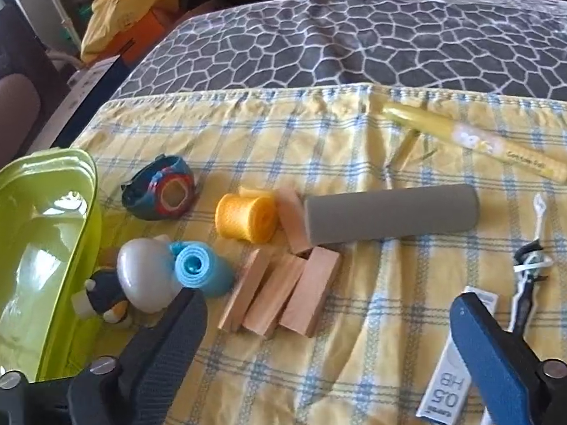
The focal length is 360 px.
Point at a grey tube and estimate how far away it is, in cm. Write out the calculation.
Location: (389, 218)
Edge pixels: (306, 222), (480, 206)
Apparent span = √((480 - 306)² + (222 - 206)²) = 175 px
Actual span ≈ 9.9 cm
Depth = focal length × actual span / apparent span = 360 × 9.9 / 175 = 20.4 cm
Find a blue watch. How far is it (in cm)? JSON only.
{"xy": [160, 189], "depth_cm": 23.3}
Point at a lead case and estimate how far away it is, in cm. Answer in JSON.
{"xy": [445, 385], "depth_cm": 15.3}
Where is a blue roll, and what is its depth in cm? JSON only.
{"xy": [202, 270], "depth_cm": 18.9}
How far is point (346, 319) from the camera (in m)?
0.187
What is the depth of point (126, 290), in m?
0.185
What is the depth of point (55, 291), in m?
0.224
